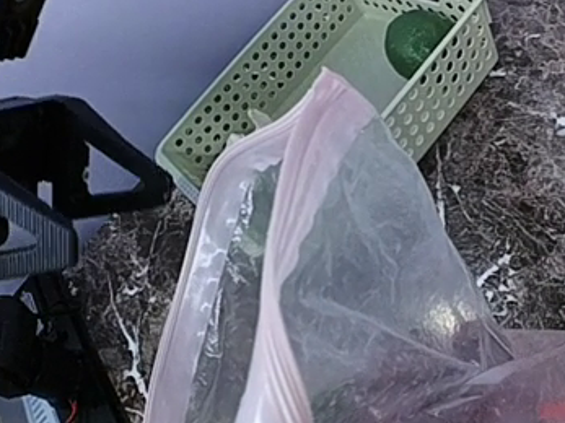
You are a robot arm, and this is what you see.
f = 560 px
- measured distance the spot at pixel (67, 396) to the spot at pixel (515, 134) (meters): 0.501
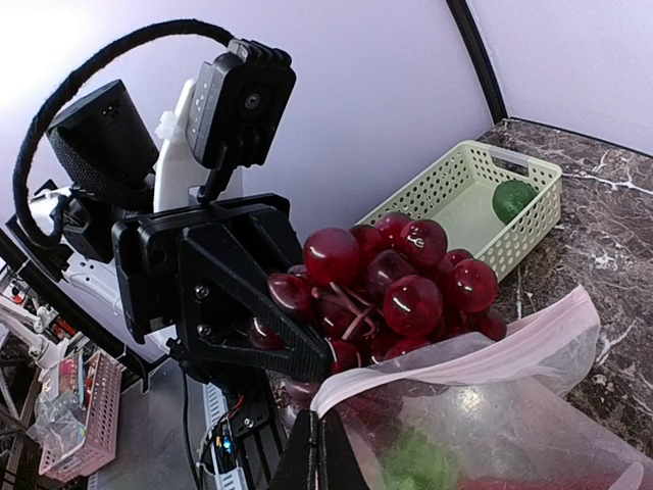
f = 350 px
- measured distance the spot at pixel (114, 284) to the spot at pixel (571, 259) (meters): 0.601
